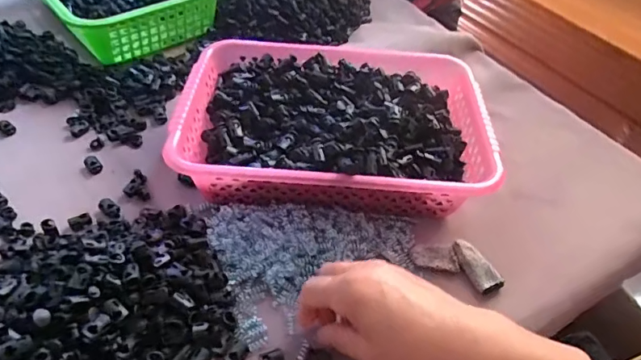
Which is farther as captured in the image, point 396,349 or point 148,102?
point 148,102

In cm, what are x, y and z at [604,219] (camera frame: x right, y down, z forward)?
(29.9, 4.1, 49.8)

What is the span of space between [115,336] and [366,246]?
22.0 centimetres

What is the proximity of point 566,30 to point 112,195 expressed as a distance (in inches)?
51.15

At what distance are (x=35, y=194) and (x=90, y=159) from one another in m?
0.061

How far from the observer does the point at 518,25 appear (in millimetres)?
1447

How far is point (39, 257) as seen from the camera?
39.5 centimetres

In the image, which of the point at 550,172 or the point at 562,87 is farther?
the point at 562,87

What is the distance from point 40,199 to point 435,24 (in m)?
0.605

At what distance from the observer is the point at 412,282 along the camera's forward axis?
13.20 inches

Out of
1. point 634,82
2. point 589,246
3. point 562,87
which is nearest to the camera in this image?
point 589,246

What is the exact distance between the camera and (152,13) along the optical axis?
615 millimetres

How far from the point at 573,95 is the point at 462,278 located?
1.138m

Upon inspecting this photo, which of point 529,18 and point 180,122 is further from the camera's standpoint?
point 529,18

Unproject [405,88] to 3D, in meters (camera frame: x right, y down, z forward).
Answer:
(0.094, -0.102, 0.525)

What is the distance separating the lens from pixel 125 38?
0.613m

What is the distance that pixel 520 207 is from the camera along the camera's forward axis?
50.5cm

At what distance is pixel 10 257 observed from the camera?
1.340 feet

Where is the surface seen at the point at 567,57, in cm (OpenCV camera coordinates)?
(70.6, -34.9, 135.2)

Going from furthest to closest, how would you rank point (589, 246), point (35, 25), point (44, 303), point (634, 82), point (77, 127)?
point (634, 82) > point (35, 25) > point (77, 127) > point (589, 246) > point (44, 303)

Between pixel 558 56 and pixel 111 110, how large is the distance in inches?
50.25

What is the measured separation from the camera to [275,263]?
41.6 cm

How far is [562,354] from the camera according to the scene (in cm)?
29.1
